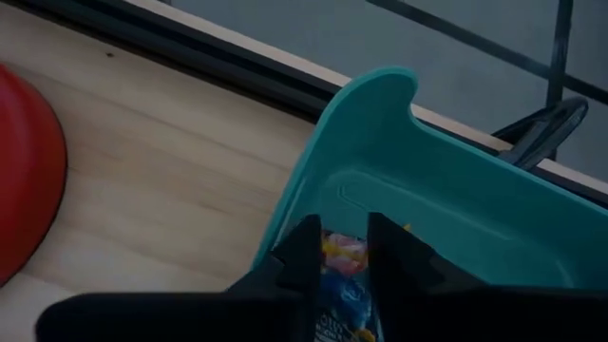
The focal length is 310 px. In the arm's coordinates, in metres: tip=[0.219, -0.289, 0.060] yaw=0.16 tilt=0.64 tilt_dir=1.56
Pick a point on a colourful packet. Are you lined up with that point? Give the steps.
Colourful packet: pixel (342, 261)
Spot straight below the gripper: (309, 237)
Error right in the picture ~ 0.015 m
Error up in the picture ~ -0.014 m
Picture right, in the arm's axes = (cos(yaw), sin(yaw)) = (cos(0.16), sin(0.16)) = (0.987, 0.159)
Picture up, in the arm's axes = (-sin(yaw), cos(yaw)) = (-0.159, 0.987)
Move = error right * picture right + error up * picture up = 0.015 * (0.987, 0.159) + (-0.014) * (-0.159, 0.987) = (0.017, -0.011) m
New position = tip + move = (0.219, -0.289) + (0.017, -0.011) = (0.236, -0.300) m
Length of the move = sqrt(0.017**2 + (-0.011)**2) = 0.02025 m
Lined up (within 0.02 m)? 0.02025 >= 0.02, so no
